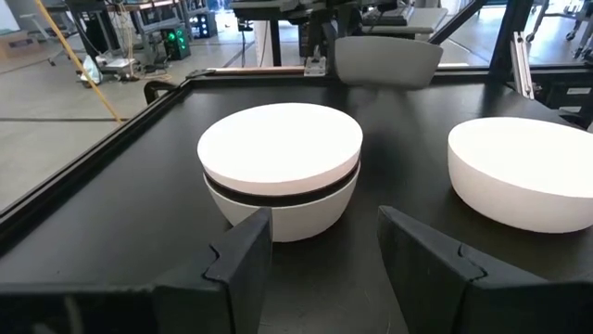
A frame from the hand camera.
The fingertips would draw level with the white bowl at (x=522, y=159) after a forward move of 247 mm.
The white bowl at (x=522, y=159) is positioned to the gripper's right.
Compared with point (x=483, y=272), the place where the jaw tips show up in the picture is higher.
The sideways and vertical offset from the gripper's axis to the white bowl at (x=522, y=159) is 260 mm to the right and 55 mm down.
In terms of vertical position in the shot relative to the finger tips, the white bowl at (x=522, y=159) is further up.
